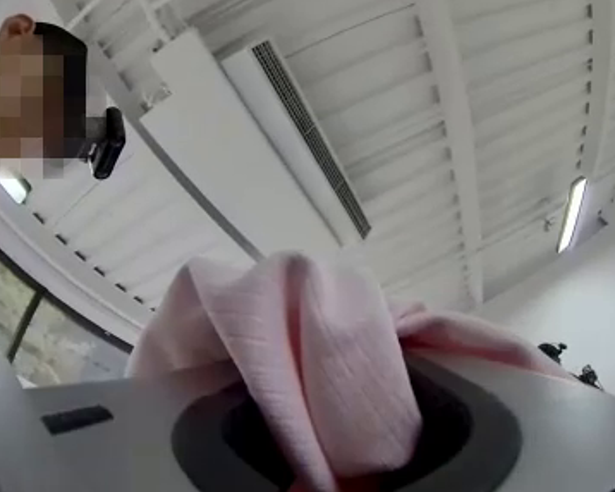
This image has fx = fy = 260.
**Tell me the distance from the camera to the spot at (182, 140). (in feet) Just the number.**
4.0

**In terms of depth, which comes first from the camera: the spot at (353, 176) or the spot at (328, 18)?**
spot at (328, 18)

**delta depth the spot at (418, 231) vs the spot at (253, 121), in feet? Just the number.**
3.7

**From the camera, how far is the spot at (318, 35), in feet? Just the number.**
3.8

**How far is the spot at (318, 35) from the spot at (182, 140), in feet? Just the number.**
3.1

**Tell me the distance from the viewpoint to the spot at (205, 97). (in feet) Just the number.**
3.6

